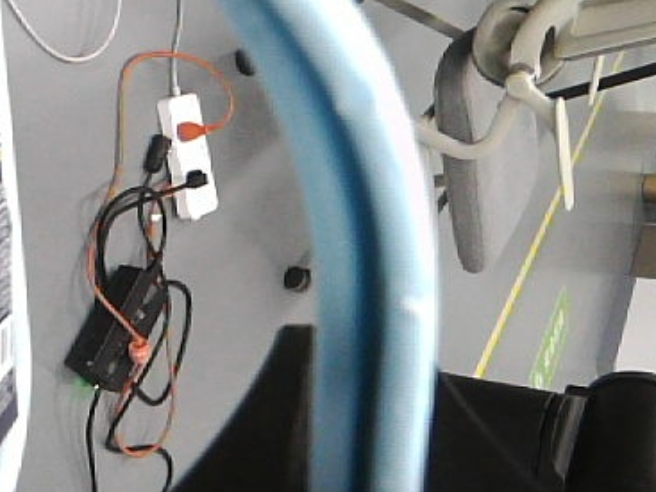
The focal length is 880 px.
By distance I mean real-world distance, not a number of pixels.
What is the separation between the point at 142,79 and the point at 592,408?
1.202m

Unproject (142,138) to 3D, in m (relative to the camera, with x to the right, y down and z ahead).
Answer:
(-0.321, -0.186, 1.516)

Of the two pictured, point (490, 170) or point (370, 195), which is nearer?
point (370, 195)

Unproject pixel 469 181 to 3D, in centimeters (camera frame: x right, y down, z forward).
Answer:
(27.5, -12.5, 170.5)

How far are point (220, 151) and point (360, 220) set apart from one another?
1.675 meters

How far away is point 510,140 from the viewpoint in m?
1.823

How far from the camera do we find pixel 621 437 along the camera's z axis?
41.9cm

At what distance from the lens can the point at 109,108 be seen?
143.5cm

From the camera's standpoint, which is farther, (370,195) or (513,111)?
(513,111)

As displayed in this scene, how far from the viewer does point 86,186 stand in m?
1.407

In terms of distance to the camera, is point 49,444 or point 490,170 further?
point 490,170

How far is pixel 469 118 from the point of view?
1.639 m

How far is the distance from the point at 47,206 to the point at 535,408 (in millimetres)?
1012

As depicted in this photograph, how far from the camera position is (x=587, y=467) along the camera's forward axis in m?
0.420

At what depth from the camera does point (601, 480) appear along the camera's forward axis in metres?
0.412

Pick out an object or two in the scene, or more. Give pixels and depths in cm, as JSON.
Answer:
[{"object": "grey floor", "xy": [197, 18], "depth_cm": 161.3}]

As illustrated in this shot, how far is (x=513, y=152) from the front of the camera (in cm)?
187.3
